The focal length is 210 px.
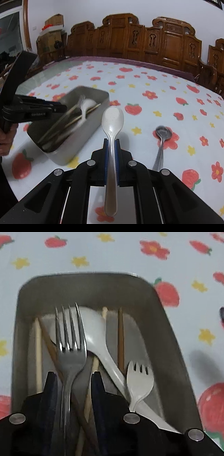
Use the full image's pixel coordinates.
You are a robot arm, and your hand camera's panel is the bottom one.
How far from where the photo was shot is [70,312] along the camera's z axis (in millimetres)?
182

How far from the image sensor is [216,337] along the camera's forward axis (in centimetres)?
24.7

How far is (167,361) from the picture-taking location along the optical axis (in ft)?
0.583

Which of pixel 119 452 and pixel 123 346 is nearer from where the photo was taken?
pixel 119 452

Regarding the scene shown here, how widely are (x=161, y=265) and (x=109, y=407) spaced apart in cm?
27.0

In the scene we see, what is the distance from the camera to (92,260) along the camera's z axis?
0.281m

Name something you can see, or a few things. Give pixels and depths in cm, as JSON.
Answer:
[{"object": "white ladle spoon", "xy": [99, 332], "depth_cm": 18.8}, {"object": "small white fork", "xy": [140, 377], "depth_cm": 17.9}, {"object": "metal fork", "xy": [74, 343], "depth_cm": 17.6}, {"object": "metal tray", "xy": [173, 353], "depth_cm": 16.6}, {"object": "chopsticks", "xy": [120, 336], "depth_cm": 21.4}]

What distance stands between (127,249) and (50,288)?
18.3 centimetres

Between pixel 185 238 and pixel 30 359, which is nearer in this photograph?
pixel 30 359

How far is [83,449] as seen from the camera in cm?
15.3

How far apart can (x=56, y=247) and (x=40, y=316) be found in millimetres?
142

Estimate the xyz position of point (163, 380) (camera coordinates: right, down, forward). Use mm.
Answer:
(47, 33, 185)

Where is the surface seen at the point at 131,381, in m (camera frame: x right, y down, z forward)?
(0.016, 0.031, 0.174)

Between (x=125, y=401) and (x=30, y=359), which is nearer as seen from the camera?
(x=125, y=401)

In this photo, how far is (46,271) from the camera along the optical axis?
0.835ft

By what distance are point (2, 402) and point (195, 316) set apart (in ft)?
0.789

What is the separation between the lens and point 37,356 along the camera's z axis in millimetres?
186

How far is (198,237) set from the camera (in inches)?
15.83
